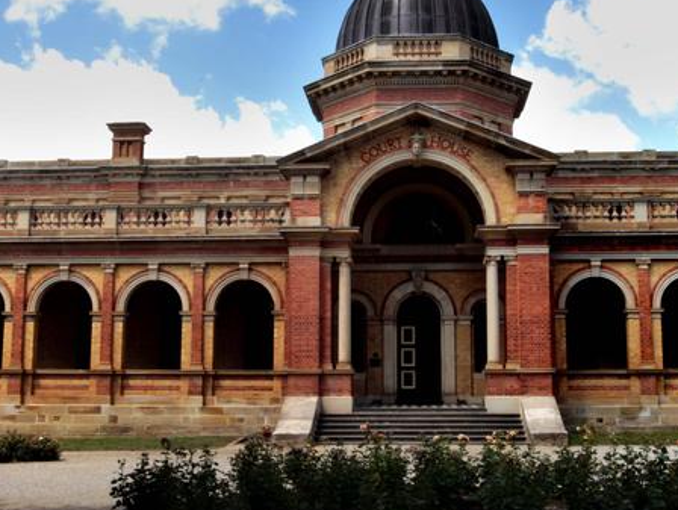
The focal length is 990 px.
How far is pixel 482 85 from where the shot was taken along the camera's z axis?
34.6m

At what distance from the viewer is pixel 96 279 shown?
29.2 m

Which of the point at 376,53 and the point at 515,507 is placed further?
the point at 376,53

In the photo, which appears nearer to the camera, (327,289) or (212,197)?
(327,289)

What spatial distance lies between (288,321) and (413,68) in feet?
36.4

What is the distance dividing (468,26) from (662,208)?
10982 millimetres

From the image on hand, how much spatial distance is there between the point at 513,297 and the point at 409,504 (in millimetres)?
17311

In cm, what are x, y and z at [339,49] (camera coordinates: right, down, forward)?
(3, -766, 3650)

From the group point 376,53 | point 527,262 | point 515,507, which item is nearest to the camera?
point 515,507

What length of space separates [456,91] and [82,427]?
16675 millimetres

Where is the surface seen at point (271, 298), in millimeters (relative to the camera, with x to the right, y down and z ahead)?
(-2096, 1362, 30636)

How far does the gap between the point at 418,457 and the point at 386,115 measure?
1514cm

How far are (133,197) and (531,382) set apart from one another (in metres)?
16.9

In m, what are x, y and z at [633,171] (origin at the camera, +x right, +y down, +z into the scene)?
(10.61, -3.01, 36.03)

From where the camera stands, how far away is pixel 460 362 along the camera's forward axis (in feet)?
98.2

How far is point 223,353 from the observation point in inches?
1231

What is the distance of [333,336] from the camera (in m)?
28.3

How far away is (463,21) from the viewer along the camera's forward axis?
35.7 m

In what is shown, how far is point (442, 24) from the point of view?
35552 millimetres

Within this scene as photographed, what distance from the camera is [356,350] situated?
100 feet

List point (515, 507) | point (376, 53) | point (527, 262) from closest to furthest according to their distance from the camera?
point (515, 507)
point (527, 262)
point (376, 53)

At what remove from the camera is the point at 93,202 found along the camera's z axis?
1441 inches
